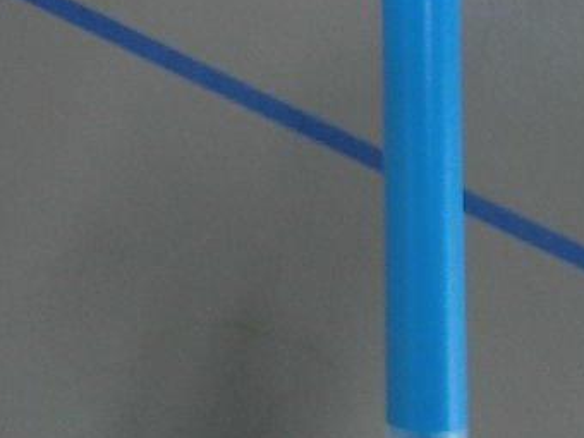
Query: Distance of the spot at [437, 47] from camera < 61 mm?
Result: no
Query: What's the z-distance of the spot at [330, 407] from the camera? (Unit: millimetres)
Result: It's 356 mm away.
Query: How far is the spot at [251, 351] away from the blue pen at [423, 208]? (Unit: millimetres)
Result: approx 223 mm
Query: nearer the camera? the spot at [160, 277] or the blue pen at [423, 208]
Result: The blue pen at [423, 208] is closer to the camera.
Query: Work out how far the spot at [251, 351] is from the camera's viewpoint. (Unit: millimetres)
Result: 358 mm from the camera.
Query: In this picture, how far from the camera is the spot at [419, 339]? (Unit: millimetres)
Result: About 149 mm from the camera.
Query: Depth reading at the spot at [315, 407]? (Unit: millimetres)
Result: Looks like 357 mm.
